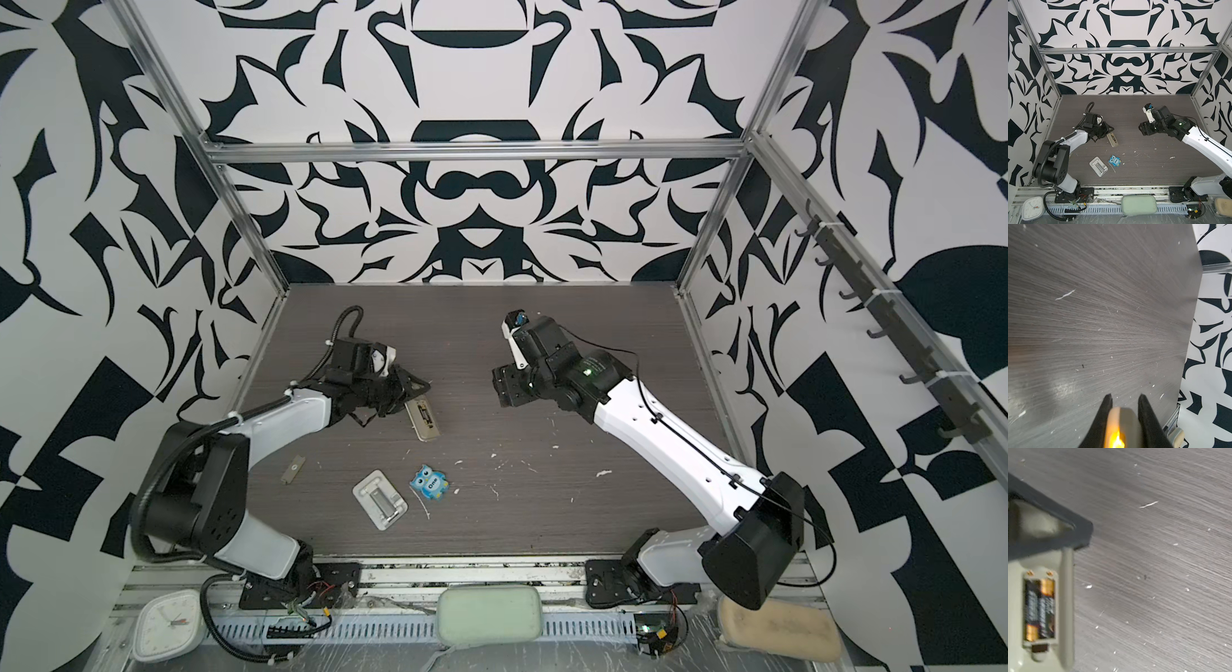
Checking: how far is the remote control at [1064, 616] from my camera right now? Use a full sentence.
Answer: The range from the camera to the remote control at [1064, 616] is 10.9 inches.
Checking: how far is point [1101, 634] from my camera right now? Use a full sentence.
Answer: The range from the camera to point [1101, 634] is 14.4 inches.
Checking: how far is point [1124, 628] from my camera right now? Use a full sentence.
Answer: The range from the camera to point [1124, 628] is 14.0 inches.
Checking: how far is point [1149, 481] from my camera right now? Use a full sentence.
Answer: The range from the camera to point [1149, 481] is 15.5 inches.
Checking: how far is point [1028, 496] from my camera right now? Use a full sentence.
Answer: The range from the camera to point [1028, 496] is 10.6 inches.
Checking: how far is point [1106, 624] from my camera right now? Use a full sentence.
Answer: The range from the camera to point [1106, 624] is 14.4 inches.
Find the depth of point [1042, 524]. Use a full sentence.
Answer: The image puts point [1042, 524] at a depth of 11.1 inches.
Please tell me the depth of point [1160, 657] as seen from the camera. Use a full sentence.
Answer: From the viewpoint of this photo, point [1160, 657] is 12.9 inches away.
